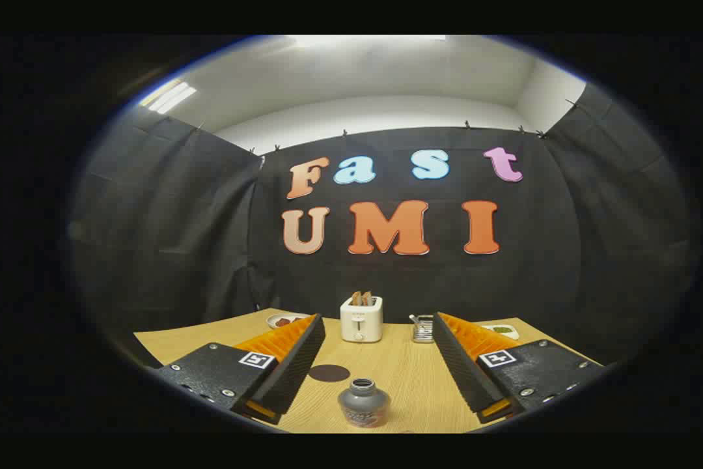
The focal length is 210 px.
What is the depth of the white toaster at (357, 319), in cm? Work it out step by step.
Actual span ≈ 13.5 cm
Edges: (340, 320), (383, 319)
Apparent span = √((383 - 340)² + (320 - 319)²) = 43 px
Depth = focal length · actual span / apparent span = 210 · 13.5 / 43 = 65.9 cm
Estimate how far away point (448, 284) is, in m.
0.86
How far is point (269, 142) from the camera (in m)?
1.45
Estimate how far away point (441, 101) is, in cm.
127.6
